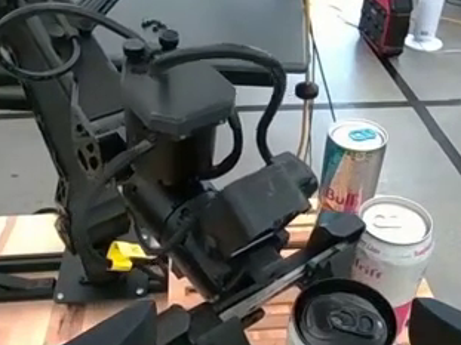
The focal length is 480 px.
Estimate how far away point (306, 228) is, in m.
0.535
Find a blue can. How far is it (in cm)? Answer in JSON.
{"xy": [355, 148], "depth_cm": 41.4}
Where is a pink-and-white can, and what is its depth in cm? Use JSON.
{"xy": [393, 246], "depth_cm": 34.4}
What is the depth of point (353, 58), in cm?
325.3
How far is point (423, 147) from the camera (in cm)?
246.0
